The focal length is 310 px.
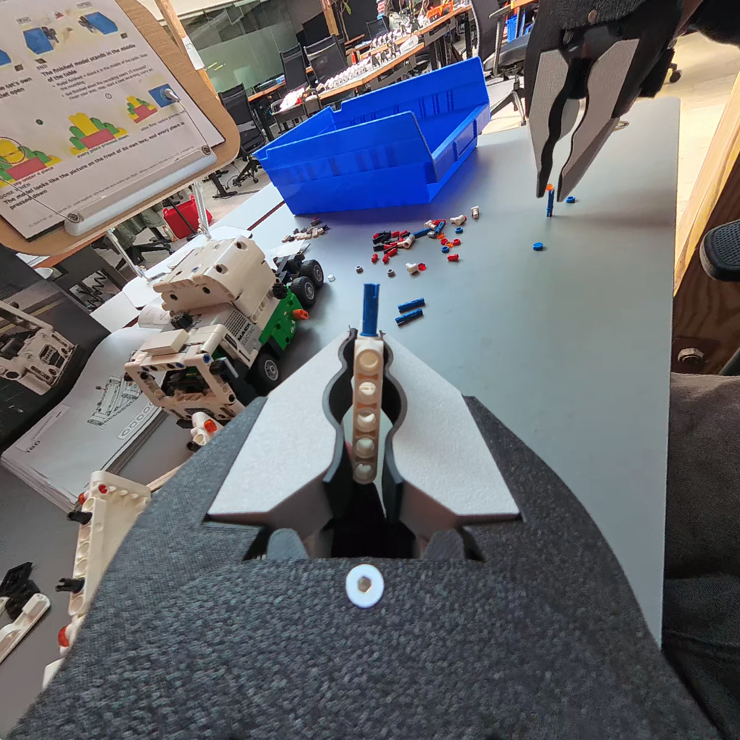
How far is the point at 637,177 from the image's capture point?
0.30 meters

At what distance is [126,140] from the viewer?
40.8 centimetres

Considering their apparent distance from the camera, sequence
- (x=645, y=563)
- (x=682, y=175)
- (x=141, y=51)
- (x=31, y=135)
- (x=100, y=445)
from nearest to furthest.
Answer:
(x=645, y=563) → (x=100, y=445) → (x=31, y=135) → (x=141, y=51) → (x=682, y=175)

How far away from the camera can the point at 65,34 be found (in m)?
0.38

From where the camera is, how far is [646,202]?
271 millimetres

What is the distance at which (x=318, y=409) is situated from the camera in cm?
9.1

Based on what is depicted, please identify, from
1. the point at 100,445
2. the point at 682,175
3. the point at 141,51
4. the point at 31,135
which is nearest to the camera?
the point at 100,445

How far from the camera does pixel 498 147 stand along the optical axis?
0.46m

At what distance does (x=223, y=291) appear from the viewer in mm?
220

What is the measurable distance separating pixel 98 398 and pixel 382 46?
3.99 metres

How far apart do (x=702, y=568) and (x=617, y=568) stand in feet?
0.93

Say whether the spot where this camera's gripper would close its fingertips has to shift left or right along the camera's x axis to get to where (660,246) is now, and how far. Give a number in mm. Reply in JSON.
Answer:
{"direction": "right", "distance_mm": 217}

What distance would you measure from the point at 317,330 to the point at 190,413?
128 millimetres

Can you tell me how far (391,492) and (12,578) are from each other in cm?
30.4

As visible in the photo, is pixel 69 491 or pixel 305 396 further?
pixel 69 491

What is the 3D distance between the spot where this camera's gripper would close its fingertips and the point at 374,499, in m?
0.08

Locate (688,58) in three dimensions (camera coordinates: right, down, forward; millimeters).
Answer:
(2449, -2396, 2387)

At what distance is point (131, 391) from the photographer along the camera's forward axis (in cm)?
31.5

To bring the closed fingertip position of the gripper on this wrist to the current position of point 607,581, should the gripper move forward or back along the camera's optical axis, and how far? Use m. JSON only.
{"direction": "back", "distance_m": 0.099}

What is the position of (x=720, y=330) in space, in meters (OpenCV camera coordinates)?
(0.779, -0.087, 0.689)

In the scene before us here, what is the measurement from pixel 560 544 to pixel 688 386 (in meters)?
0.34

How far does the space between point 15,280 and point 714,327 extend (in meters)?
1.19

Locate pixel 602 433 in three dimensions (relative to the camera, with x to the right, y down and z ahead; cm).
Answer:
(12.0, 3.3, 16.0)

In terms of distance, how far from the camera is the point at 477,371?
0.690 feet

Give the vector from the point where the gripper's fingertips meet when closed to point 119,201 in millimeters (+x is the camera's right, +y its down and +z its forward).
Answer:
(-315, -197, 238)

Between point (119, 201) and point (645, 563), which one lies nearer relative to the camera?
point (645, 563)

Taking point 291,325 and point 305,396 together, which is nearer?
point 305,396
